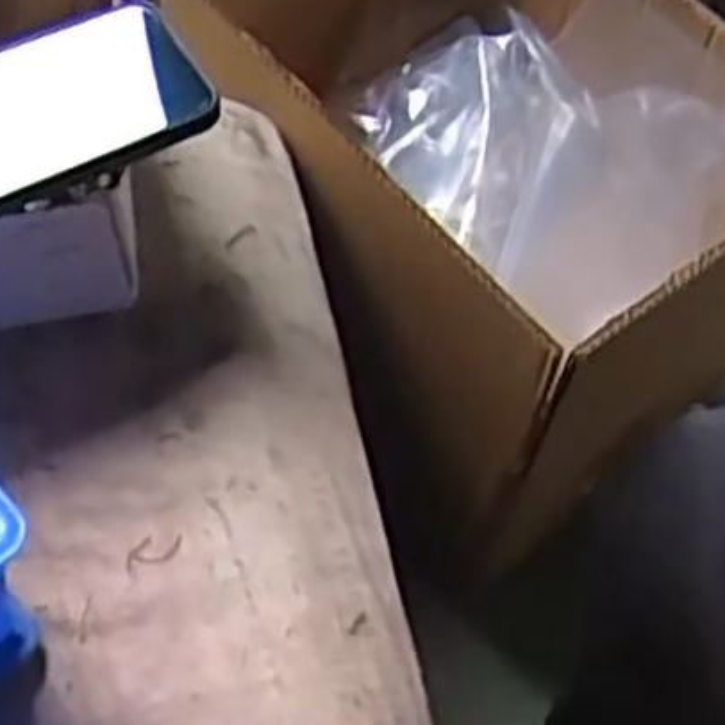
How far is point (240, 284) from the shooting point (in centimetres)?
56.9

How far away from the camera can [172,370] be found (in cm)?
54.6

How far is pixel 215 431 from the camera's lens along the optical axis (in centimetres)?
52.8

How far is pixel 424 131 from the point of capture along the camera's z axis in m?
0.77

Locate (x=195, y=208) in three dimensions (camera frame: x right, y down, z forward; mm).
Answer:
(-79, -74, 585)

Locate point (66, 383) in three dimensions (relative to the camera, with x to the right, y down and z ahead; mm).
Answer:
(-128, 8, 541)

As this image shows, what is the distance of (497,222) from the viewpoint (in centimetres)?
75.0

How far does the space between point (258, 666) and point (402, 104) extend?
1.371ft

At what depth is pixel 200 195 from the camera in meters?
0.59

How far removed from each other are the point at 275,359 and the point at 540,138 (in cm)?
30.6

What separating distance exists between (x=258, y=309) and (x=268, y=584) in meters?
0.13

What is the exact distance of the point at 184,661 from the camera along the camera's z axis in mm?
483

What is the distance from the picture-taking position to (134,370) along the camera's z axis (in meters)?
0.55

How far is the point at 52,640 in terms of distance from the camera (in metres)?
0.48

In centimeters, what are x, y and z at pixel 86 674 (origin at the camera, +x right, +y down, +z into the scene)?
(-10.4, 11.7, 47.8)

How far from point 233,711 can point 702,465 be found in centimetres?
20.1

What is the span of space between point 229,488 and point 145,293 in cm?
9.9
